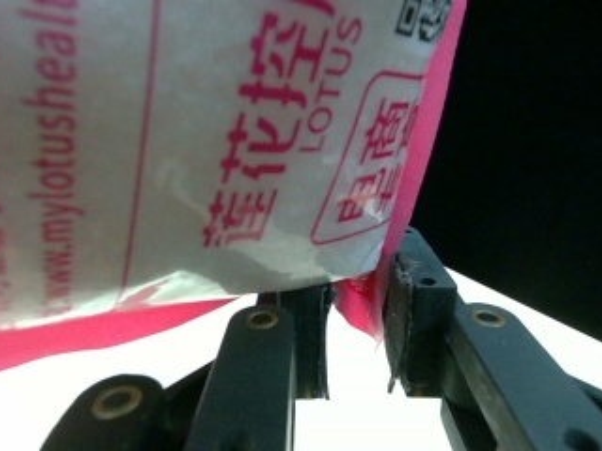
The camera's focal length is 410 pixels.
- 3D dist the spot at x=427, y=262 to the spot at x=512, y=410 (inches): 1.4
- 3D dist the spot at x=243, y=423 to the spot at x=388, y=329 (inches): 1.8
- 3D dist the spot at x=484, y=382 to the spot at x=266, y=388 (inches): 1.2
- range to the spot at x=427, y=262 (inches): 3.2
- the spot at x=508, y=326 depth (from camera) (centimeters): 6.6
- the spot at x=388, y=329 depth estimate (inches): 3.4
